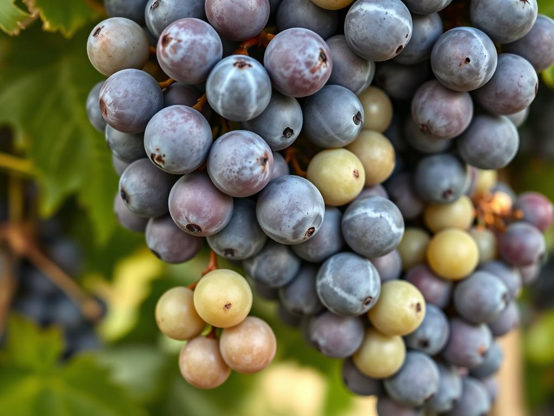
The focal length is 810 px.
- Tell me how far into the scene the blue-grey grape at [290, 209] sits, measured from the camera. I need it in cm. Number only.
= 18.0
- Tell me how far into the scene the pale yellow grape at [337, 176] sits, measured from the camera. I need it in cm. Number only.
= 19.2
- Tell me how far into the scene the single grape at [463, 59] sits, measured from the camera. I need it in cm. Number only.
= 18.6
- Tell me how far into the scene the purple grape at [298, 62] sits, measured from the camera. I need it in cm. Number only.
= 17.5
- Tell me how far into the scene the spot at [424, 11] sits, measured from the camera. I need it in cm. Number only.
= 18.9
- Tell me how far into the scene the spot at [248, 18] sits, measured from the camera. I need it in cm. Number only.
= 18.0
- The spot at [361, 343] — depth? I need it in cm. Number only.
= 21.0
